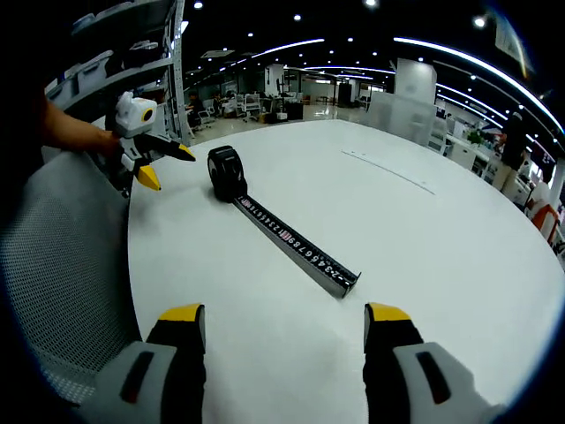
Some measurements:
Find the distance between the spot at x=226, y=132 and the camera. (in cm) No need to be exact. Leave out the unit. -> 369
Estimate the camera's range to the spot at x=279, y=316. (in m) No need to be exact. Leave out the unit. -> 0.16
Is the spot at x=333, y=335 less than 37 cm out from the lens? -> Yes.
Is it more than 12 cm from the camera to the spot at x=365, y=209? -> Yes.
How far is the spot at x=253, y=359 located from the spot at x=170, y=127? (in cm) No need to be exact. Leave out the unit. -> 174
